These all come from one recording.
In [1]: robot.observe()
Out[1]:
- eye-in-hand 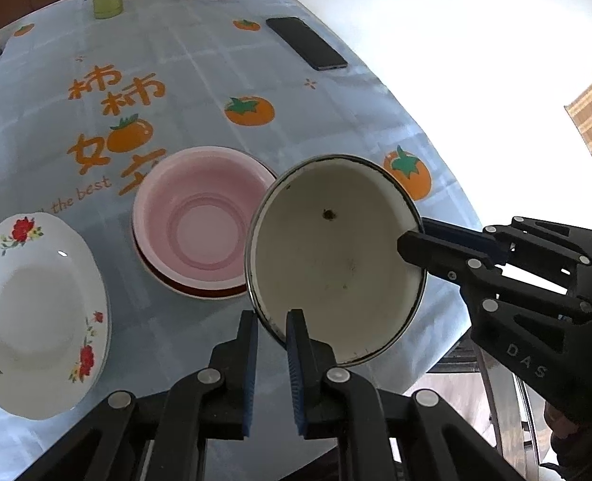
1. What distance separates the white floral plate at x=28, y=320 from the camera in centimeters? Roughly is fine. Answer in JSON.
{"estimate_cm": 17}
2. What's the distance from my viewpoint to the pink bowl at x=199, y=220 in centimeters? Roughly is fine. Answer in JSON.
{"estimate_cm": 25}
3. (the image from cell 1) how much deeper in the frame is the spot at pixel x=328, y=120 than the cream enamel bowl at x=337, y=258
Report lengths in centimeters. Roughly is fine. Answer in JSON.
{"estimate_cm": 19}
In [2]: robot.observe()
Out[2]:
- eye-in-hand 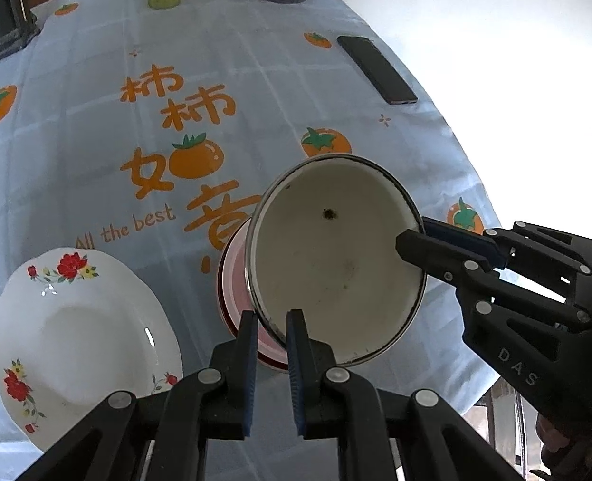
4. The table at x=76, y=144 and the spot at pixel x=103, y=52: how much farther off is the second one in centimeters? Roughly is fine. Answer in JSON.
{"estimate_cm": 4}
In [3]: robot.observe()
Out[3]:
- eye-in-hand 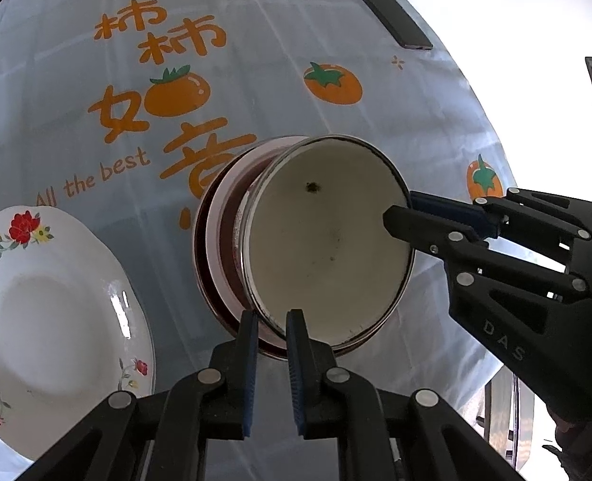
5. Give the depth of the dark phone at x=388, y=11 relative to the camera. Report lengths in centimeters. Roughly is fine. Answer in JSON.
{"estimate_cm": 31}
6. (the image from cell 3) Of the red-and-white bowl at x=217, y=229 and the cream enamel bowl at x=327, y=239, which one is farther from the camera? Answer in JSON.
{"estimate": "cream enamel bowl"}
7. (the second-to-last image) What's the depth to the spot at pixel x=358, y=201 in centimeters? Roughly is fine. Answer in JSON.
{"estimate_cm": 17}
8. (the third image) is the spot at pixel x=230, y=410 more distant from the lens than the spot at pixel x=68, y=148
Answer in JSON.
{"estimate": false}
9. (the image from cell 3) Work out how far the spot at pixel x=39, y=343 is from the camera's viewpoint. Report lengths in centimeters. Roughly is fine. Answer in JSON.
{"estimate_cm": 13}
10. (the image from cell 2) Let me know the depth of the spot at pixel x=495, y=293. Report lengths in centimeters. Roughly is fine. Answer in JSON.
{"estimate_cm": 10}
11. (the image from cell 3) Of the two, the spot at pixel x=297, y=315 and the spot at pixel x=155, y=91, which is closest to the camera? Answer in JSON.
{"estimate": "spot at pixel x=297, y=315"}
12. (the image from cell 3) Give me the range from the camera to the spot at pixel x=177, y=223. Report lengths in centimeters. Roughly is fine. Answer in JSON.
{"estimate_cm": 19}
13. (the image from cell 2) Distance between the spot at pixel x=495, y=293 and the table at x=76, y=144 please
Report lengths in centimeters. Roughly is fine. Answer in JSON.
{"estimate_cm": 37}
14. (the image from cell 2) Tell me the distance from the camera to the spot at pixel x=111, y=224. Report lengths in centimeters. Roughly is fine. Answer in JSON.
{"estimate_cm": 23}
